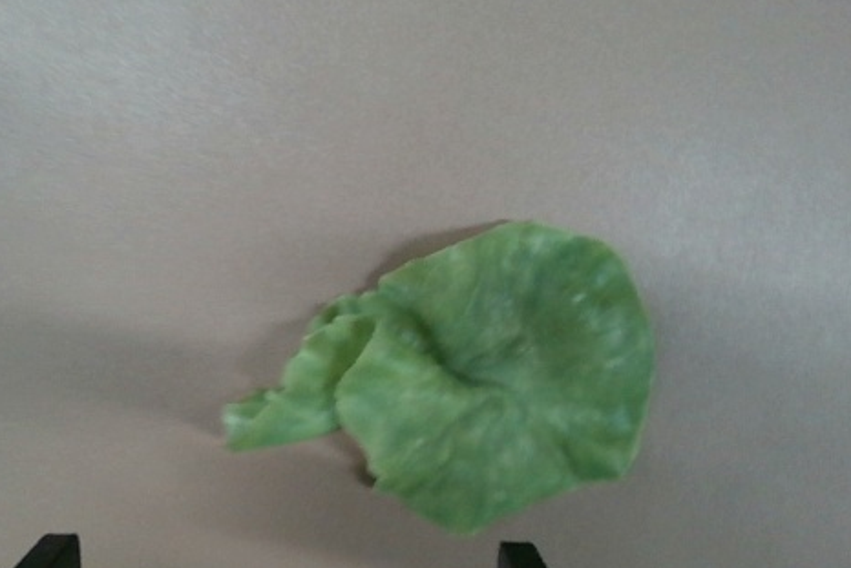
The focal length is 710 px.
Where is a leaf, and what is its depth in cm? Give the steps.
Location: (475, 375)
Edges: (392, 270), (495, 517)
Span in the image = sqrt((495 - 392)^2 + (517 - 270)^2) = 268 px
Physical span ≈ 9.8 cm
Distance = focal length * physical span / span in the image = 710 * 9.8 / 268 = 26.0 cm
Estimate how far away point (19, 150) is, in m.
0.234
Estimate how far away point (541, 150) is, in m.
0.237
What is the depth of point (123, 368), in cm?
24.9
